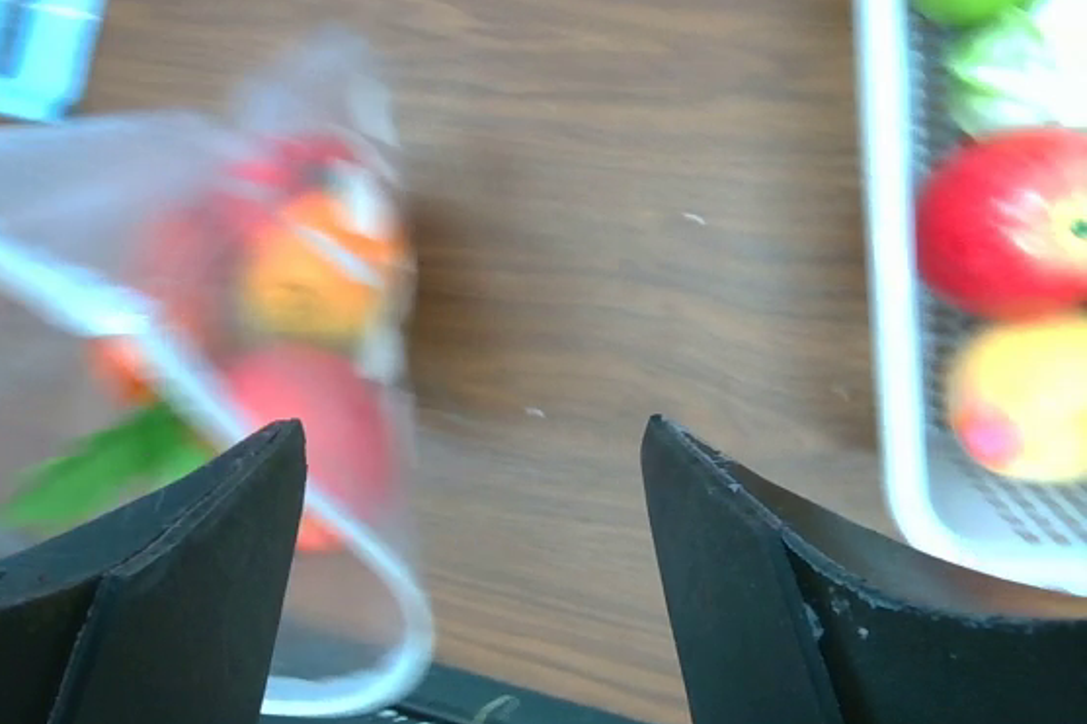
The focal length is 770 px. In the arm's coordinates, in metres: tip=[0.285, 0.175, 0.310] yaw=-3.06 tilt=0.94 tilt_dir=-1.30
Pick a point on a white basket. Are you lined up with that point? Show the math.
White basket: pixel (1019, 531)
Where the gripper would land if lowered straight down: (607, 395)
Error right in the image ≈ 0.173 m
Error up in the image ≈ -0.052 m
Image right, in the arm's axes = (cos(yaw), sin(yaw)) = (cos(-3.06), sin(-3.06)) = (-0.997, -0.082)
Image up, in the arm's axes = (-sin(yaw), cos(yaw)) = (0.082, -0.997)
Move = error right · image right + error up · image up = 0.173 · (-0.997, -0.082) + (-0.052) · (0.082, -0.997) = (-0.177, 0.038) m
New position = tip + move = (0.285, 0.175) + (-0.177, 0.038) = (0.108, 0.213) m
Length of the move = √((-0.177)² + 0.038²) = 0.181 m
Lined up (within 0.02 m)? 0.181 ≥ 0.02, so no
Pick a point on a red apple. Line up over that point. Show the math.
Red apple: pixel (1002, 205)
Where the gripper would land if lowered straight down: (607, 395)
Error right in the image ≈ 0.162 m
Error up in the image ≈ 0.076 m
Image right, in the arm's axes = (cos(yaw), sin(yaw)) = (cos(-3.06), sin(-3.06)) = (-0.997, -0.082)
Image up, in the arm's axes = (-sin(yaw), cos(yaw)) = (0.082, -0.997)
Move = error right · image right + error up · image up = 0.162 · (-0.997, -0.082) + 0.076 · (0.082, -0.997) = (-0.155, -0.089) m
New position = tip + move = (0.285, 0.175) + (-0.155, -0.089) = (0.130, 0.086) m
Length of the move = √((-0.155)² + (-0.089)²) = 0.179 m
Lined up already (within 0.02 m)? 0.179 ≥ 0.02, so no
